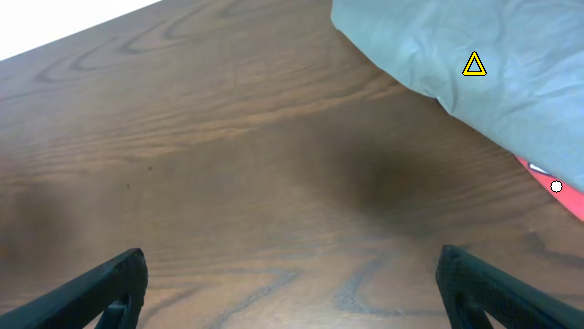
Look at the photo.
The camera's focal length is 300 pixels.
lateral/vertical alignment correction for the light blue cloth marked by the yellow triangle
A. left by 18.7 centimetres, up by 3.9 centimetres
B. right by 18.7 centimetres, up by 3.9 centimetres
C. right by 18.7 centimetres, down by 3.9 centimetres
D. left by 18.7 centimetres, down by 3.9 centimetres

B

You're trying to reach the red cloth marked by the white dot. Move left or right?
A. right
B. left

A

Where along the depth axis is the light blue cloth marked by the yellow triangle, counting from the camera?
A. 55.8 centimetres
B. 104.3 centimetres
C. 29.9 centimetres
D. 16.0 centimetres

C

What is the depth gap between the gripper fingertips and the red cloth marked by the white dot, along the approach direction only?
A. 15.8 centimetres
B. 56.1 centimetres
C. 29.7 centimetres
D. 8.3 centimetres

A

